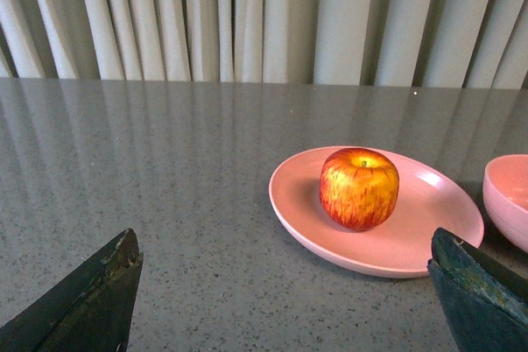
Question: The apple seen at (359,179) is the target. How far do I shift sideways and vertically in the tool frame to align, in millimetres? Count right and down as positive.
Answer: [85, 90]

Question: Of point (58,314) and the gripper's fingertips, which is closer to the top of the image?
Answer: the gripper's fingertips

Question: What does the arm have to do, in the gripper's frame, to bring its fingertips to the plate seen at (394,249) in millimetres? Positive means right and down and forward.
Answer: [121, 153, 150]

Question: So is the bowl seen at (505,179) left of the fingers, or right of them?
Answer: right

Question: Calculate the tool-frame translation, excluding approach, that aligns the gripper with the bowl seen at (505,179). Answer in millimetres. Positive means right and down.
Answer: [253, 122]

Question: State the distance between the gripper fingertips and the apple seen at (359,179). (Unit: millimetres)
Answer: 208

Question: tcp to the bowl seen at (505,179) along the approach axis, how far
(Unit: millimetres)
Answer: 216

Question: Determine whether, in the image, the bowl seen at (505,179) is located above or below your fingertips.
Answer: above

